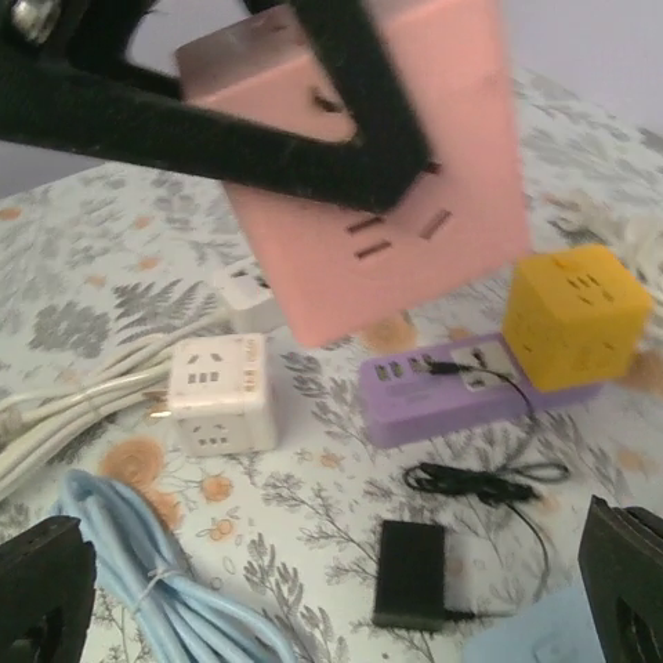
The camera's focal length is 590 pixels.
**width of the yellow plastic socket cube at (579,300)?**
Roughly 3.4 inches

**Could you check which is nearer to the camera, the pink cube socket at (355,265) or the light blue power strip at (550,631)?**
The pink cube socket

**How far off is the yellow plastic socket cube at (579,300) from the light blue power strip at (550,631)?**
Roughly 6.6 inches

